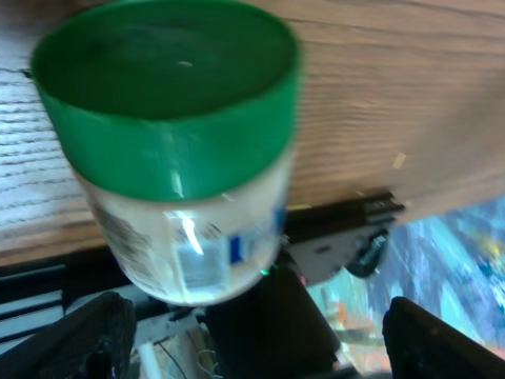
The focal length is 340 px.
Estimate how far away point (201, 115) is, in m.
0.07
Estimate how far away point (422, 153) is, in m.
0.27
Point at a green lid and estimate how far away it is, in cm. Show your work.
Location: (166, 75)
Edge pixels: (42, 100), (295, 100)
Apparent span = 295 - 42 = 253 px
Actual span: about 5.7 cm
Distance = focal length * actual span / apparent span = 340 * 5.7 / 253 = 7.7 cm
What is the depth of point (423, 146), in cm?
26.1
